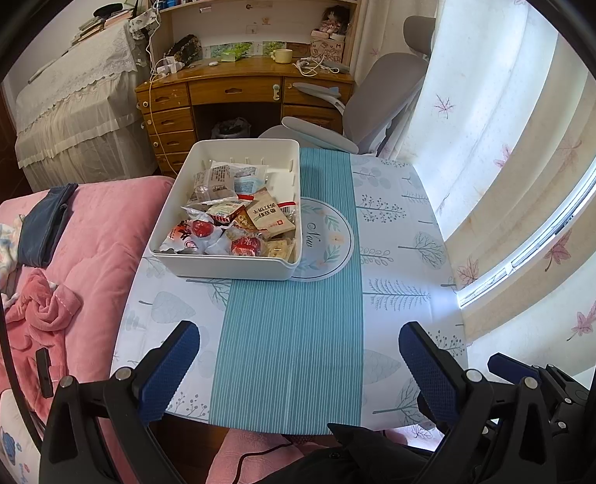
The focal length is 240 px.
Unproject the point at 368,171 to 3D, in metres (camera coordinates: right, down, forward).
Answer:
(0.192, -0.193, 0.613)

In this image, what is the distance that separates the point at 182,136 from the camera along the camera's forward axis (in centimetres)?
120.6

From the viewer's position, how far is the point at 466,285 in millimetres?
395

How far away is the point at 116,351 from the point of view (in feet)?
0.983

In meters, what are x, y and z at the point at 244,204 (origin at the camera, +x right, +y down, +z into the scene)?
(-0.099, -0.070, 0.435)

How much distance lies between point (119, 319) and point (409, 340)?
0.668 m

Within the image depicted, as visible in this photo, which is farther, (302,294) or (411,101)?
(411,101)

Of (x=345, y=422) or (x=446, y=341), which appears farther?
(x=446, y=341)

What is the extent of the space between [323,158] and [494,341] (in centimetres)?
60.5

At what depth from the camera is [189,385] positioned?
292mm

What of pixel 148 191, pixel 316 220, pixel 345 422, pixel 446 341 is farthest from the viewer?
pixel 148 191

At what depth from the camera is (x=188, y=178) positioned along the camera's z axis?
0.471 m

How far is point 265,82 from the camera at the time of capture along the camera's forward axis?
984 mm

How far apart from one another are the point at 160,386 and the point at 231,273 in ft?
1.029

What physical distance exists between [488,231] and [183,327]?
47.9 cm

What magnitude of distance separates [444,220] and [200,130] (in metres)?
1.368

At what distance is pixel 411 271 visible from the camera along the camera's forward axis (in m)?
0.445

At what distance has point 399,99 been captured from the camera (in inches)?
21.89

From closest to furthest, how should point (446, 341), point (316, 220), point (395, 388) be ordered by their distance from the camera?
point (395, 388)
point (446, 341)
point (316, 220)

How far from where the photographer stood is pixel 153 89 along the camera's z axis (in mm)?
919

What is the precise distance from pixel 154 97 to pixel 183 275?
118.9 centimetres

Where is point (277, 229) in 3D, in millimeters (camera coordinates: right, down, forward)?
(-36, -22, 410)

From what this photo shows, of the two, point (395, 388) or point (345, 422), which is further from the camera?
point (395, 388)
